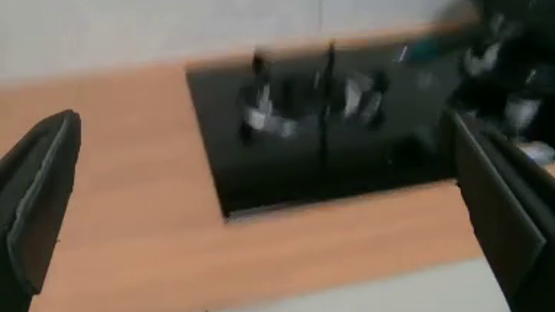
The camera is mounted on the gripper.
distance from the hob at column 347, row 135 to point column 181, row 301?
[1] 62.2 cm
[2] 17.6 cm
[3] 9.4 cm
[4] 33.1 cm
[4]
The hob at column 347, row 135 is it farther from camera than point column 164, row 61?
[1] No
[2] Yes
[1]
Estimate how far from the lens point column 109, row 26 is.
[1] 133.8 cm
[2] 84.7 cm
[2]
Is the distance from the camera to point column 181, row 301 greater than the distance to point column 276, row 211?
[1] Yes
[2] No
[2]
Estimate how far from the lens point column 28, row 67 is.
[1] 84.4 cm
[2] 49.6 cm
[1]
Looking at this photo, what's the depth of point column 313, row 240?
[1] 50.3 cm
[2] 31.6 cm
[1]
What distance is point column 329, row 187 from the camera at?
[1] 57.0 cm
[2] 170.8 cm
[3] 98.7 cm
[1]
